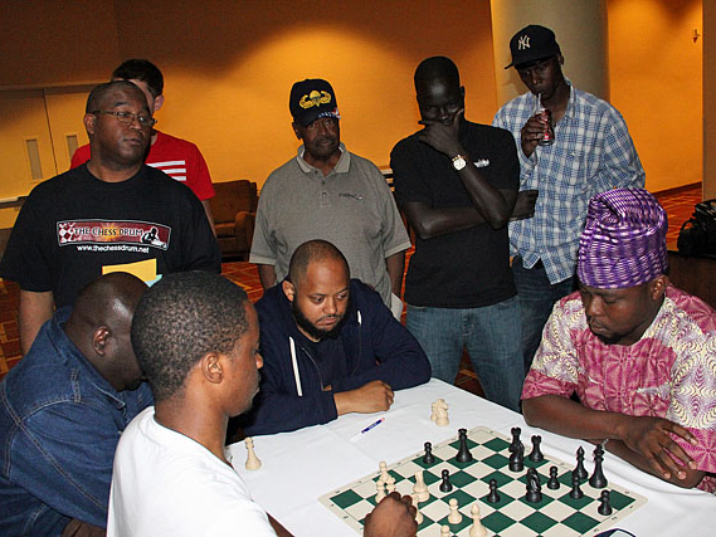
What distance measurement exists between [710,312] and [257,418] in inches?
57.0

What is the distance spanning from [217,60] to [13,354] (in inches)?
235

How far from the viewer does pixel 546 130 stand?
116 inches

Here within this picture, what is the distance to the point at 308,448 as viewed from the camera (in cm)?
209

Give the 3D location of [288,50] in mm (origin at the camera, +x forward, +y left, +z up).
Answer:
(10535, 1135, 3567)

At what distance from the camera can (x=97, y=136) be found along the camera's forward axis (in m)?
2.48

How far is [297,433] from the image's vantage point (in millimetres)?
2209

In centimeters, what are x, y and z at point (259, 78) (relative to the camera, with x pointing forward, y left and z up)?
(1041, 159, 308)

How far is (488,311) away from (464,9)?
33.8 feet

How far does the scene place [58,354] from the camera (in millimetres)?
1716

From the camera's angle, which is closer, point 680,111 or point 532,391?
point 532,391

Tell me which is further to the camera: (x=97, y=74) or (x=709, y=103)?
(x=97, y=74)

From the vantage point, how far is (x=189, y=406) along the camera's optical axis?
4.45 ft

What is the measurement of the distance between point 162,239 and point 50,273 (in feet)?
1.54

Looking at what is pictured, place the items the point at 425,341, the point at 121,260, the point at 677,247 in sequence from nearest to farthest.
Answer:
the point at 121,260, the point at 425,341, the point at 677,247

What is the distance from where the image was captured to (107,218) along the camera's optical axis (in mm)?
2482

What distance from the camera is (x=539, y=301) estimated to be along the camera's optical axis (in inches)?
123

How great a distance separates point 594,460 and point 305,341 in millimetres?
1152

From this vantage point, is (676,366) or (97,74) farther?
(97,74)

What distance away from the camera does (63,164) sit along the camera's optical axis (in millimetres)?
9669

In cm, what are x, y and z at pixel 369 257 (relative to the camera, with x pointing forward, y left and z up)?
(312, -5, 5)

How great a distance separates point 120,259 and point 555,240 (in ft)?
6.29

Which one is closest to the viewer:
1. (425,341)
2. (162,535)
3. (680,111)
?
(162,535)
